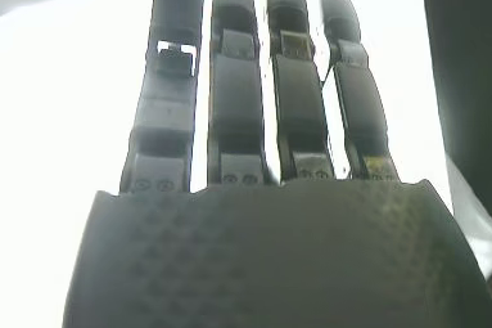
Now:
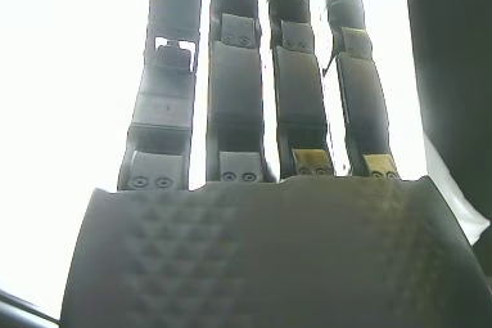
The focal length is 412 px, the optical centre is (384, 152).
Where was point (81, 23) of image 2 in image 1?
[40, 104]
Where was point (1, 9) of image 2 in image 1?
out of view
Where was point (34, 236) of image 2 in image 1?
out of view
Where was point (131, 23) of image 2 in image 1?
[104, 93]
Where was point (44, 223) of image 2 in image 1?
out of view
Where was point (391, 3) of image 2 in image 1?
[410, 18]
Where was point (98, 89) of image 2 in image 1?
[72, 179]
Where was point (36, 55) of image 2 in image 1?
out of view
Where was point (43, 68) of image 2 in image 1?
out of view
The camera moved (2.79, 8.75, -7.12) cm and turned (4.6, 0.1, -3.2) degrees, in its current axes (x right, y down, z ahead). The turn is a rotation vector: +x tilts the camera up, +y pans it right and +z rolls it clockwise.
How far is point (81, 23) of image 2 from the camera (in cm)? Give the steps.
Same point in image 1: (40, 104)
Lens distortion: too large to triangulate
Depth ~ 34.4 cm
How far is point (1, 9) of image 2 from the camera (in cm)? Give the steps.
Same point in image 1: out of view, so can't triangulate
Depth ~ 30.8 cm
